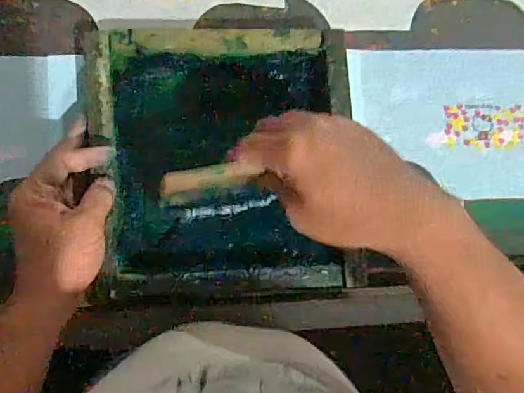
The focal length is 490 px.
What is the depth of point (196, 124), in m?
0.449
